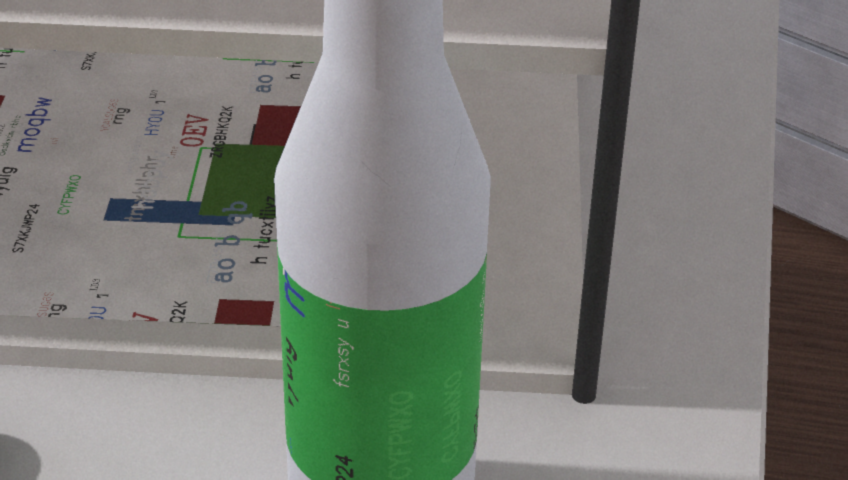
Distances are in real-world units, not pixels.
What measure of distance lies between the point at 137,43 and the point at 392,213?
0.411ft

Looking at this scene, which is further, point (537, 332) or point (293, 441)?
point (537, 332)

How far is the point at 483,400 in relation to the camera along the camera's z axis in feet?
1.943

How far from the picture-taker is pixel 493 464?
1.861 ft

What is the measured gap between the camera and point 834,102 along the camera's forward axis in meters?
1.889

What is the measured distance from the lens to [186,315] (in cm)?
61.1

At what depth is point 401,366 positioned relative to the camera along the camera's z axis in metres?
0.466

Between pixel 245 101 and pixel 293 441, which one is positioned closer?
pixel 293 441

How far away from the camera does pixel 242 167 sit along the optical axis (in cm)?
68.5

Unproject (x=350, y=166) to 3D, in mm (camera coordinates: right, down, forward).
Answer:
(-19, -19, 433)

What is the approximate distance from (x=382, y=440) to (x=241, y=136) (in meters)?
0.252

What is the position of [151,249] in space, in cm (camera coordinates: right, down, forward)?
(-10.5, 0.4, 64.1)

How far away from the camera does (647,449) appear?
574mm

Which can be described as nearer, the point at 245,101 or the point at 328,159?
the point at 328,159

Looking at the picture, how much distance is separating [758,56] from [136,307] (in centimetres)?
33.1

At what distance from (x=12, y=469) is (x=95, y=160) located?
0.550ft

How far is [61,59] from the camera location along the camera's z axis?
74.9cm

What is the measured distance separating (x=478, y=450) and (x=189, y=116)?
0.224m

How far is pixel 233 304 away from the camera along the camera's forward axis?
24.26 inches

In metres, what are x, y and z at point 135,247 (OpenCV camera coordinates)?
(-0.111, 0.003, 0.642)

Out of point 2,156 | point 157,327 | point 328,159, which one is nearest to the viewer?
point 328,159

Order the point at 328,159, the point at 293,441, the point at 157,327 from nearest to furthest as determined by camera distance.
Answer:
the point at 328,159 → the point at 293,441 → the point at 157,327

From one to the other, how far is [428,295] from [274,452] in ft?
0.460
